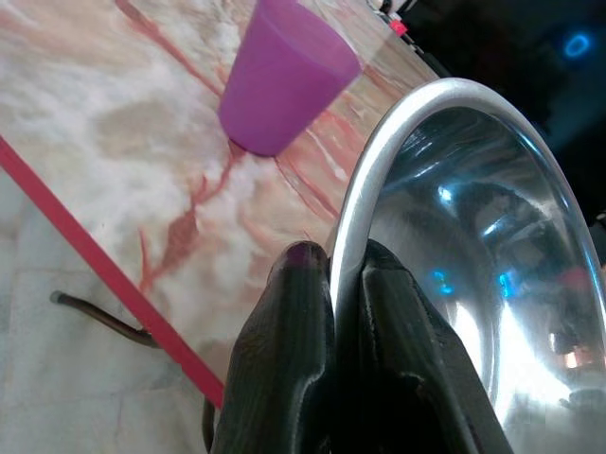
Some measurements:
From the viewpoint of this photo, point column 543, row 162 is 16.3 centimeters away.
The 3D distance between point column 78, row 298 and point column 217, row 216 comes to 77.8 centimeters.
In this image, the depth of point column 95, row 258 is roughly 16.8 centimeters.
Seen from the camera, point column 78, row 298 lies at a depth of 83.4 centimeters.
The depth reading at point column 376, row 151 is 9.1 centimeters.
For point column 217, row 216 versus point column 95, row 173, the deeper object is point column 217, row 216.
